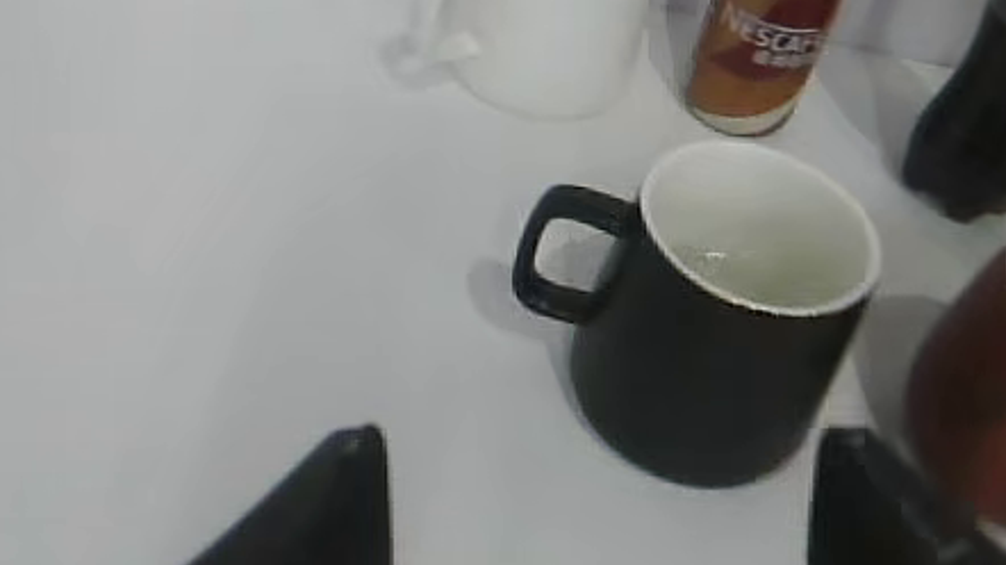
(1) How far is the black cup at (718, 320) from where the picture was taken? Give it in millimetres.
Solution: 330 mm
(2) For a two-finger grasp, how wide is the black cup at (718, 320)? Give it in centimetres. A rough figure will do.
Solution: 11 cm
